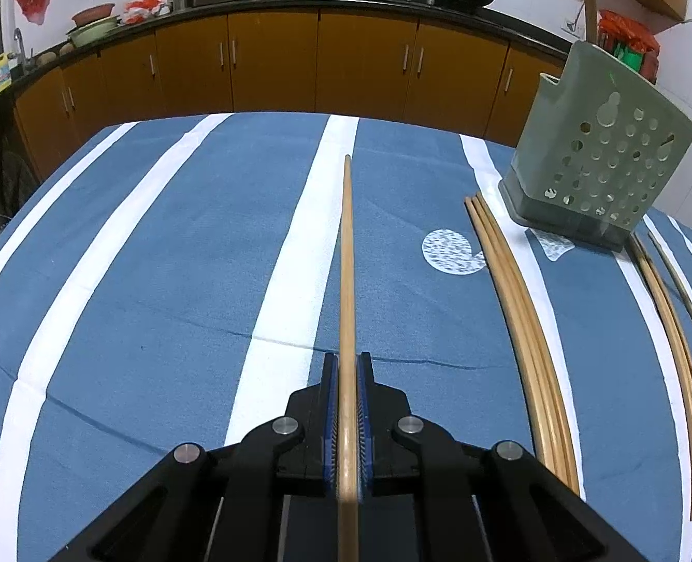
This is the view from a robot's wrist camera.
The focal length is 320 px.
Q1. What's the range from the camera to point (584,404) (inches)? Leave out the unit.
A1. 4.8

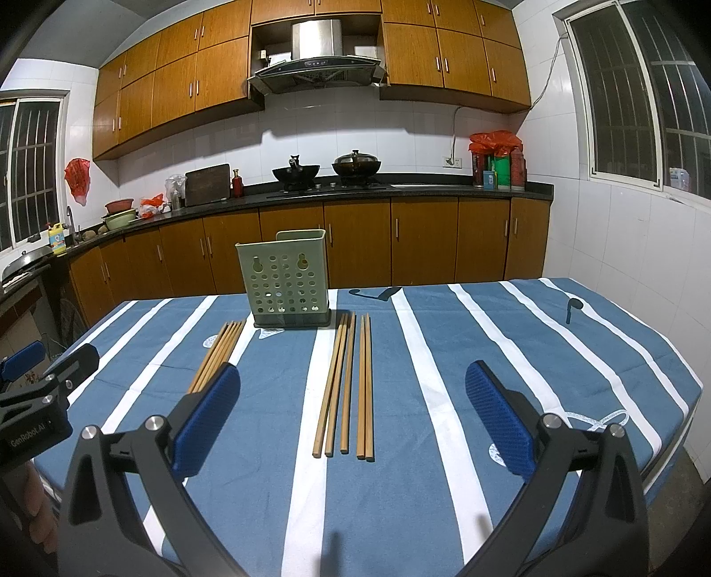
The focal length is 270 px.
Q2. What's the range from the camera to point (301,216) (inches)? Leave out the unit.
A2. 58.5

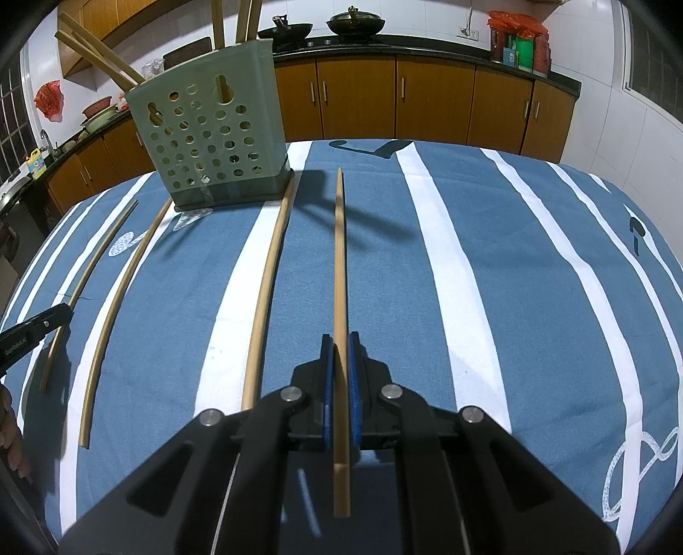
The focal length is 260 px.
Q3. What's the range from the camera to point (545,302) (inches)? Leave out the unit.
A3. 5.4

